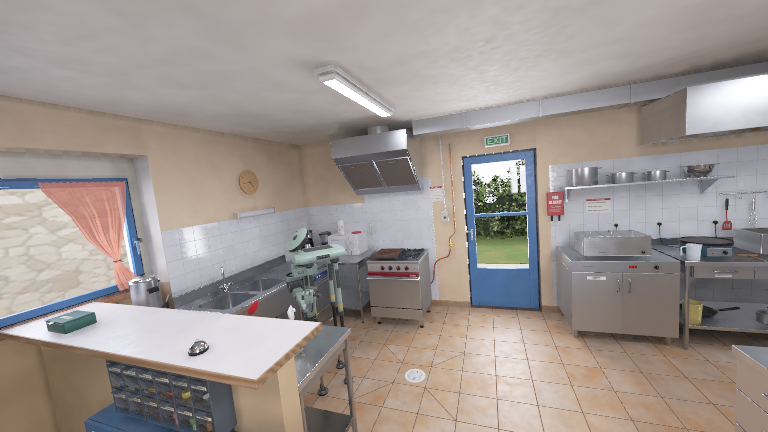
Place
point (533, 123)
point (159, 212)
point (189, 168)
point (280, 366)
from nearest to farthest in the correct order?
point (280, 366)
point (159, 212)
point (189, 168)
point (533, 123)

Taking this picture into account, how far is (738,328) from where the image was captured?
8.523 ft

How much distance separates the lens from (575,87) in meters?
2.776

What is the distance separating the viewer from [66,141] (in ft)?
6.767

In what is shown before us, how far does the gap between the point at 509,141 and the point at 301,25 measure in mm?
2971

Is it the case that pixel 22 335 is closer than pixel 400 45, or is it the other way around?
pixel 400 45

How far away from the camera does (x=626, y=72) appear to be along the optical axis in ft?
8.074

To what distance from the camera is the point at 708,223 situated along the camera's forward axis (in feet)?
10.107

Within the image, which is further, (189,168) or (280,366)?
(189,168)

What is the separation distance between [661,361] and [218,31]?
13.691 feet

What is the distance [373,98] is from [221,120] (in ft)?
5.113

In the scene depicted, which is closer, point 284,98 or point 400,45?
point 400,45

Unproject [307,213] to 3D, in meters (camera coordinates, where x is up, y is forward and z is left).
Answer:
(0.042, 4.760, 1.273)

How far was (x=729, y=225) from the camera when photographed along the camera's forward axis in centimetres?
302.6

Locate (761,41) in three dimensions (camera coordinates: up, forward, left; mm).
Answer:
(1246, 2042, -2694)

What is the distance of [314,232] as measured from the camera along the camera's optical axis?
4.771 metres

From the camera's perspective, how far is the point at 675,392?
2256 millimetres

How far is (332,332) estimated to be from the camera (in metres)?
1.974

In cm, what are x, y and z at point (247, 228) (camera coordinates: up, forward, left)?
(-15.6, 356.2, 169.9)

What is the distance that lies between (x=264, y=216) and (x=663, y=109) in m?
4.545

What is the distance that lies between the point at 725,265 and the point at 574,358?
5.035 feet

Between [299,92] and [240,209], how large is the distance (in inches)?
74.06

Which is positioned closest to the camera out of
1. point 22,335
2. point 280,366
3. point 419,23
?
point 280,366
